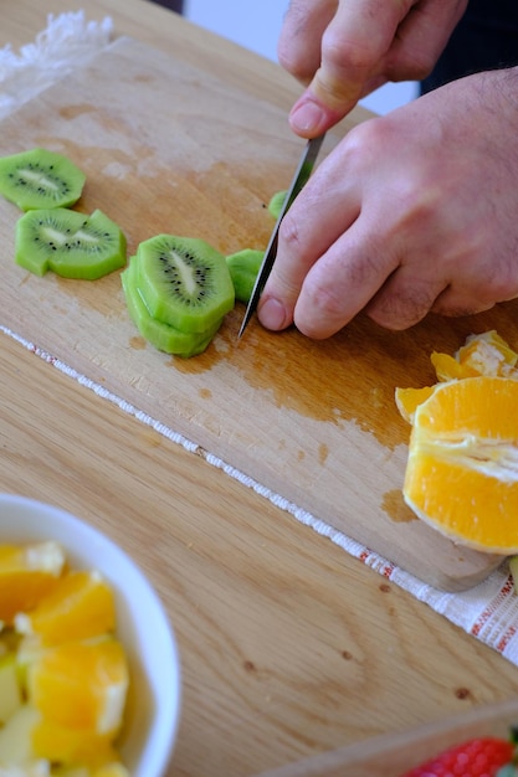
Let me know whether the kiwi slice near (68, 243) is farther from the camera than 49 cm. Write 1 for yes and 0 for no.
1
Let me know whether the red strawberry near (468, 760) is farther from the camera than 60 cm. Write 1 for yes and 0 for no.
0
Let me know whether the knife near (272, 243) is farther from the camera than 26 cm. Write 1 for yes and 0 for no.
1
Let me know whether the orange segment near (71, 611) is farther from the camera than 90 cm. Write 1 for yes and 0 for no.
0
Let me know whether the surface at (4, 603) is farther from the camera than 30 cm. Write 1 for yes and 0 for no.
1
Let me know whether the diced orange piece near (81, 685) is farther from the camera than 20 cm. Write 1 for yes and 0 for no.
1
